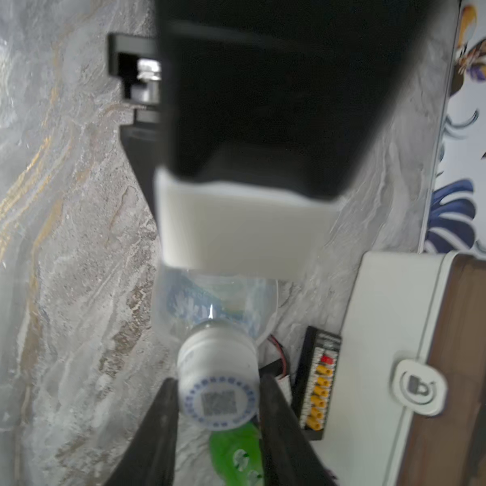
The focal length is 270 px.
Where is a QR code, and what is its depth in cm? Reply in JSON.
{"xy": [218, 400], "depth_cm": 8.7}
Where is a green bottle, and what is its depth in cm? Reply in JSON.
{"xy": [237, 461], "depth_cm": 30.6}
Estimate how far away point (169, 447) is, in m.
0.07
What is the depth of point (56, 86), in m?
0.27
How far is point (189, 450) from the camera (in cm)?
34.7
